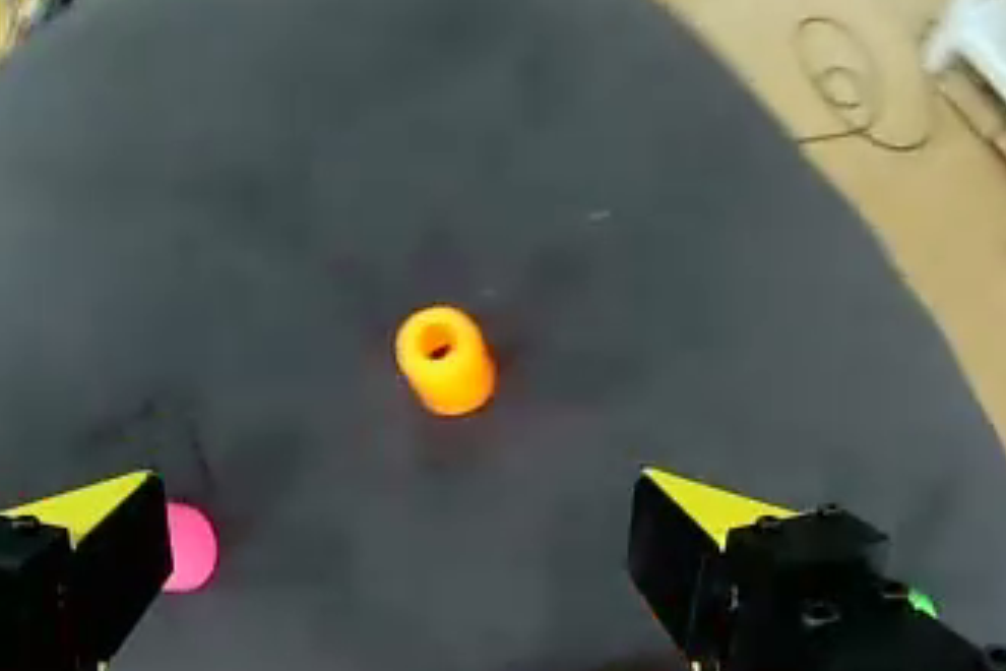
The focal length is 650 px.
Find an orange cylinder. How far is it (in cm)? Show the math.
Pixel: (446, 367)
Edge pixels: (409, 380), (482, 343)
Apparent size = √((482 - 409)² + (380 - 343)²) = 82 px
Actual size ≈ 2.9 cm
Depth = focal length · actual size / apparent size = 650 · 2.9 / 82 = 23.0 cm
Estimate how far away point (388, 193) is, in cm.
32.3
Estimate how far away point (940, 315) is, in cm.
91.2
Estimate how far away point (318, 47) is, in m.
0.38
